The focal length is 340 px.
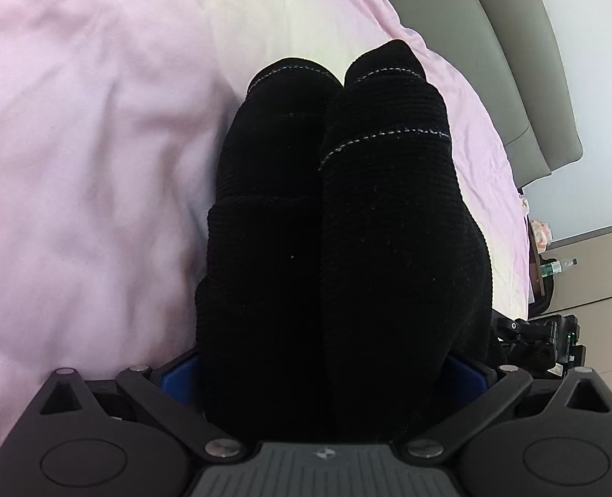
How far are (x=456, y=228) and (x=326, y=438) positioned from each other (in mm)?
87

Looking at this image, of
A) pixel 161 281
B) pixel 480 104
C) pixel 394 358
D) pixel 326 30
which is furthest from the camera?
pixel 480 104

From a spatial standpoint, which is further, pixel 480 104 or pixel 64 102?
pixel 480 104

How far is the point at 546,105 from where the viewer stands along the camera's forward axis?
2.950ft

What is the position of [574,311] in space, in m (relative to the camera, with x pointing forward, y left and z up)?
(1.424, -1.476, -0.333)

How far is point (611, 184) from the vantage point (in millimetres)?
1260

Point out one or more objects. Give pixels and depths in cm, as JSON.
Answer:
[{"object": "grey padded headboard", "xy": [498, 42], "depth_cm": 78.0}, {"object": "pink bedsheet", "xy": [70, 166], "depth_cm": 11.6}]

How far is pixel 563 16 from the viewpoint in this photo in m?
0.778

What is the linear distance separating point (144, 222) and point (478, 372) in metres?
0.147

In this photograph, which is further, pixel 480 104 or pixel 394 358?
pixel 480 104

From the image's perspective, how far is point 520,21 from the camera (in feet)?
2.326

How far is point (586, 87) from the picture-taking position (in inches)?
38.10

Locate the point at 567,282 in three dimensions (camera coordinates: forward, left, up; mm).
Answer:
(1534, -1505, -183)

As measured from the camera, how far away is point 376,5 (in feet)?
1.599

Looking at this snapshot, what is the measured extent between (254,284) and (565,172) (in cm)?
185.5

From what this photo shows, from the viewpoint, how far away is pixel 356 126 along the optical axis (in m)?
0.108

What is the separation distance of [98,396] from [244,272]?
0.235 ft

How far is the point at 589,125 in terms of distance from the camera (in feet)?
3.598
